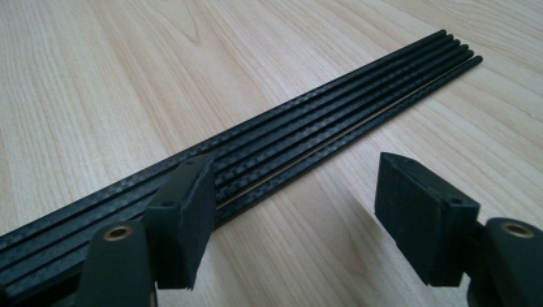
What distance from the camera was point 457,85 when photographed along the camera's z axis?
141 mm

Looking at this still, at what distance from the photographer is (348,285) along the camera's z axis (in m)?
0.098

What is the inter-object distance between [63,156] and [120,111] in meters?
0.031

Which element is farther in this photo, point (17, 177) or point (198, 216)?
point (17, 177)

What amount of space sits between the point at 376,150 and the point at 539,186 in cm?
6.6

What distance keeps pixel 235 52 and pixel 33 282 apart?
0.427 ft

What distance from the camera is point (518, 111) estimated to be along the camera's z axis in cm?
13.3

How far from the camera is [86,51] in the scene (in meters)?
0.156

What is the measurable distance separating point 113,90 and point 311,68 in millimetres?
102

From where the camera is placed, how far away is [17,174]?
0.120 meters

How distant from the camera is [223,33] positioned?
6.37 inches

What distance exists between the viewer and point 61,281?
0.317 feet

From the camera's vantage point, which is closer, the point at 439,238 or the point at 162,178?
the point at 439,238

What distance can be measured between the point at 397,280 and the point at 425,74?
10.1cm

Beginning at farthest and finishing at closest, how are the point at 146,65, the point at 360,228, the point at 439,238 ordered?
the point at 146,65 > the point at 360,228 > the point at 439,238

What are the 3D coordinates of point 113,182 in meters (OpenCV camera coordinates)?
(-0.064, 0.012, 0.114)

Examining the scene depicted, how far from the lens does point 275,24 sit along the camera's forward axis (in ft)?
0.542

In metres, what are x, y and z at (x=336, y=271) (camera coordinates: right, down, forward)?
(0.023, 0.042, 0.101)

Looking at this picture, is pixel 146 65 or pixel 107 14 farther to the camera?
pixel 107 14

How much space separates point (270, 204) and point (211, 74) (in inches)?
3.00

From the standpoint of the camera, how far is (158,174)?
0.116 m

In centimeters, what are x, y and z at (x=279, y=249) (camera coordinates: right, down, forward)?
(0.3, 3.5, 10.5)

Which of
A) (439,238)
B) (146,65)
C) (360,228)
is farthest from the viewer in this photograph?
(146,65)
